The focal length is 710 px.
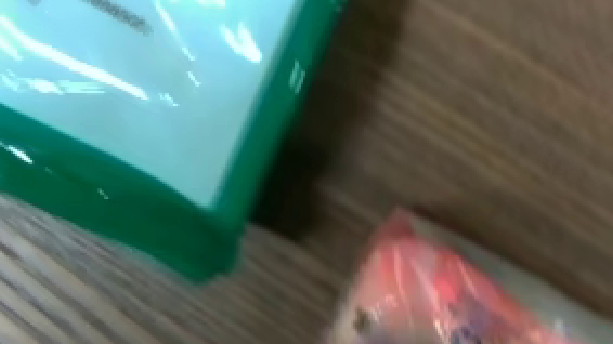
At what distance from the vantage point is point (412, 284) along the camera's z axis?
0.295ft

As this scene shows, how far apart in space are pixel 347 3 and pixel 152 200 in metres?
0.044

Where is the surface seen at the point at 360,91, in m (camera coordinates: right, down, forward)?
(0.009, -0.013, 0.116)

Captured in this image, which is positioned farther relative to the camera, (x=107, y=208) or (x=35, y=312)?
(x=35, y=312)

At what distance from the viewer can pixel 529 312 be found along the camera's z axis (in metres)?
0.087

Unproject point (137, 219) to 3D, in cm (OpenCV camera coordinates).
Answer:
(-2.5, 0.7, 10.8)

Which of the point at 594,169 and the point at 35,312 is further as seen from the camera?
the point at 35,312

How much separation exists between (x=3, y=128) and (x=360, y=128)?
5.7 centimetres

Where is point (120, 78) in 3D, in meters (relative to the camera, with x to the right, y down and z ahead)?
(-0.028, -0.014, 0.109)

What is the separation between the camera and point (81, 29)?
10.8cm

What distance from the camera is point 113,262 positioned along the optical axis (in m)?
0.128

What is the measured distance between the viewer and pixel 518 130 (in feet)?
0.363

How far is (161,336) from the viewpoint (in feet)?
0.418

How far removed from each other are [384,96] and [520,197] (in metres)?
0.028

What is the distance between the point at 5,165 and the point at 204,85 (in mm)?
33

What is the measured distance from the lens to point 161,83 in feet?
0.352

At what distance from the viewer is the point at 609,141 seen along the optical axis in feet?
0.354

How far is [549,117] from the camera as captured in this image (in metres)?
0.110

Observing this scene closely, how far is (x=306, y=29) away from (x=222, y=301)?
51 mm

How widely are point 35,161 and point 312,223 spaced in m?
0.045
